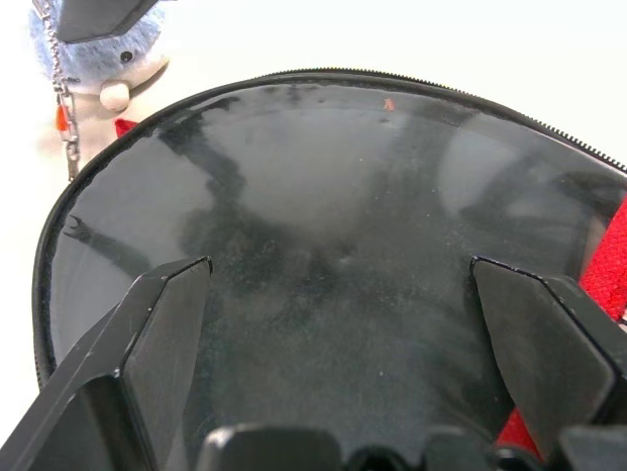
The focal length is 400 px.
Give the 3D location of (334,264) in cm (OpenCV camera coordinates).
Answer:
(0.6, 0.9, 12.3)

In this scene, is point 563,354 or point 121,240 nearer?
point 563,354

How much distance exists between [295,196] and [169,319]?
0.247 ft

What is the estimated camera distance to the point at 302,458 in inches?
2.12

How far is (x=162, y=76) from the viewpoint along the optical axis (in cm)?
21.8

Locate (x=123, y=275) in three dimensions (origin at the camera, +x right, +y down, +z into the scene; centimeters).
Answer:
(-6.1, 1.3, 12.6)

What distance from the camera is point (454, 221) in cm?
12.7

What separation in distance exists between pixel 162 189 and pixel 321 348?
0.09 m

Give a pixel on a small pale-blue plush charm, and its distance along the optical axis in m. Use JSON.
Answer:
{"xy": [123, 53], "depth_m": 0.192}

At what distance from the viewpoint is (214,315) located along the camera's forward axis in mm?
112

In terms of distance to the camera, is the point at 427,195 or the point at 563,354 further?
the point at 427,195

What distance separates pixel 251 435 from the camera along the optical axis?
0.06 m

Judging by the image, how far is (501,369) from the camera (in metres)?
0.09

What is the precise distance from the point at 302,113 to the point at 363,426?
120mm

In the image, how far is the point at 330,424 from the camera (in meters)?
0.09

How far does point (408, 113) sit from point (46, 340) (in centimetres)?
14.4

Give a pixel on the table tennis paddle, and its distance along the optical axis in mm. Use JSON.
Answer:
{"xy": [330, 223], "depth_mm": 132}

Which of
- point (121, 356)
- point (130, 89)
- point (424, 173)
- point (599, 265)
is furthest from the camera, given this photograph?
point (130, 89)

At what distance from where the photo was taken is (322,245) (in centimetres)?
12.7
